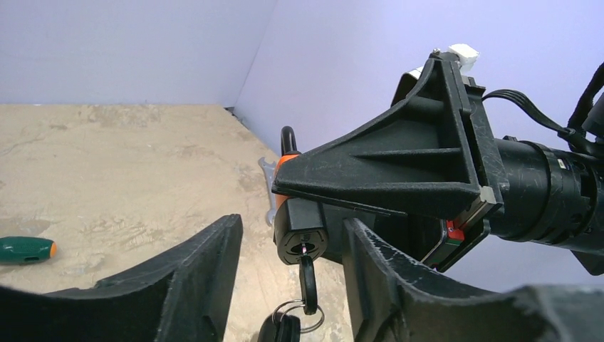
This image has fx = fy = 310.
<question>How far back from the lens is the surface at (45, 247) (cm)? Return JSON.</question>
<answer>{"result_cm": 32.0}</answer>
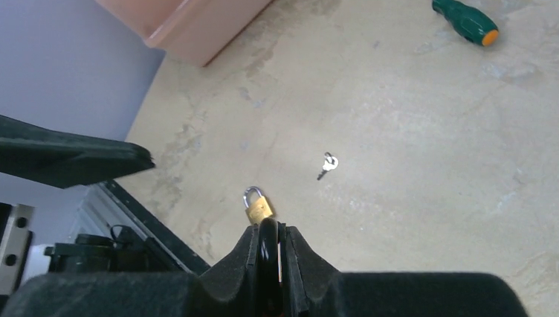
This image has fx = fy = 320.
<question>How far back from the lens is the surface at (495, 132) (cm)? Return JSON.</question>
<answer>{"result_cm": 31.3}</answer>
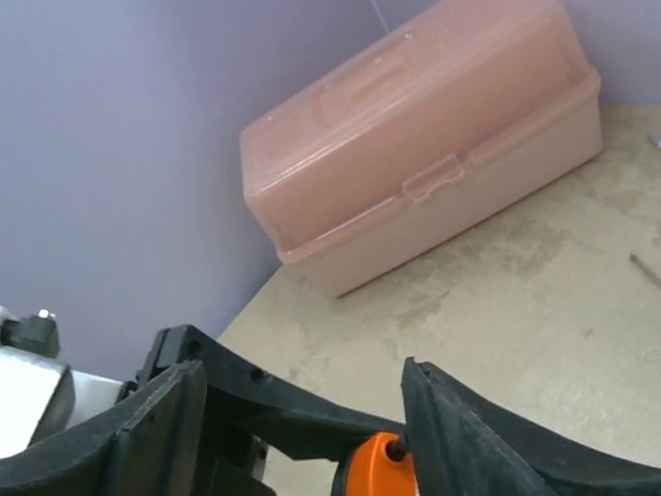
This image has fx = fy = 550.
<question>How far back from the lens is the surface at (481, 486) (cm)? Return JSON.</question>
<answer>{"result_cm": 7.0}</answer>
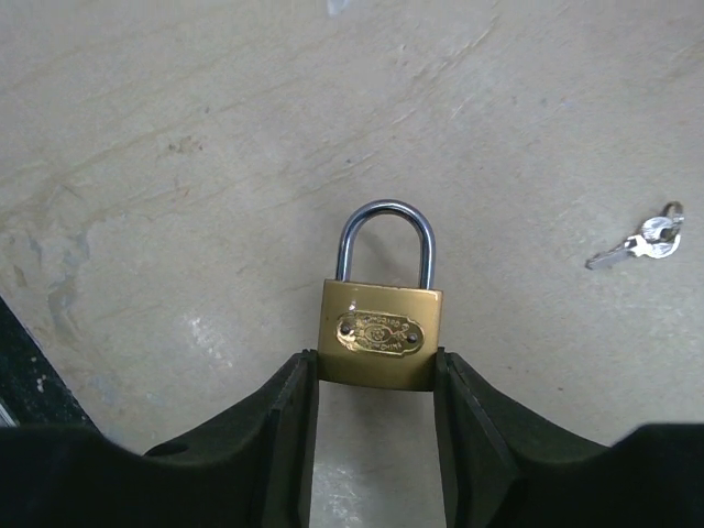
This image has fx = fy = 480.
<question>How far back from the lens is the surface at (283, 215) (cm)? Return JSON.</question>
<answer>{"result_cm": 18.4}</answer>
